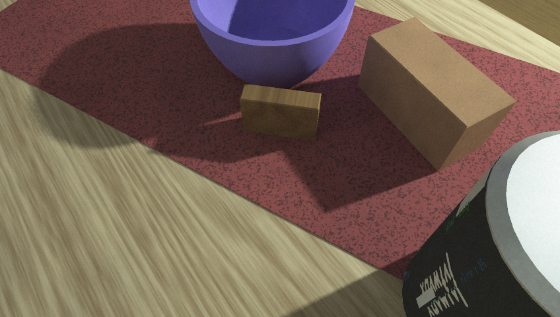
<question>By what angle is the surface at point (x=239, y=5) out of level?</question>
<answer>67°</answer>
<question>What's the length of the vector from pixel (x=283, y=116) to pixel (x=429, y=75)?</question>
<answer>92 mm</answer>
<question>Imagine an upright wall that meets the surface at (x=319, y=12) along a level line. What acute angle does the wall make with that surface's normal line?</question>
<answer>67°</answer>
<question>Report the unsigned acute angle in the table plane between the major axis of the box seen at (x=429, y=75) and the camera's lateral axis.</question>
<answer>60°</answer>
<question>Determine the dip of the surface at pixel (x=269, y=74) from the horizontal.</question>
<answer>72°</answer>
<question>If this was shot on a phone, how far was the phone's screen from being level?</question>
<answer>33°</answer>
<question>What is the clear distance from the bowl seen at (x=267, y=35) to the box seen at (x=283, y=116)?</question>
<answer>10 mm</answer>
